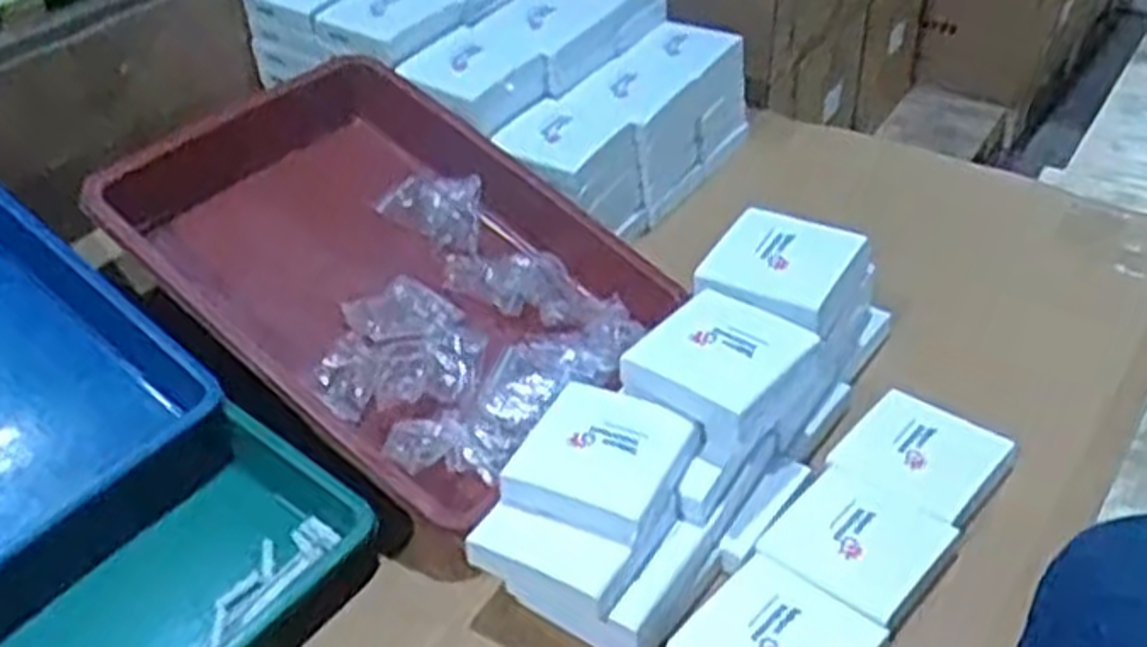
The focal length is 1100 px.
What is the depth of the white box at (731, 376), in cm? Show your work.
Endpoints: (662, 322), (792, 406)
Physical size: about 9.1 cm
Size in pixels = sqrt((792 - 662)^2 + (406 - 322)^2) = 155 px
Depth = focal length * physical size / size in pixels = 1100 * 9.1 / 155 = 64.6 cm
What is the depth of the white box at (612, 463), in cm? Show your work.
Endpoints: (526, 436), (676, 488)
Physical size: about 8.9 cm
Size in pixels = sqrt((676 - 526)^2 + (488 - 436)^2) = 159 px
Depth = focal length * physical size / size in pixels = 1100 * 8.9 / 159 = 61.6 cm
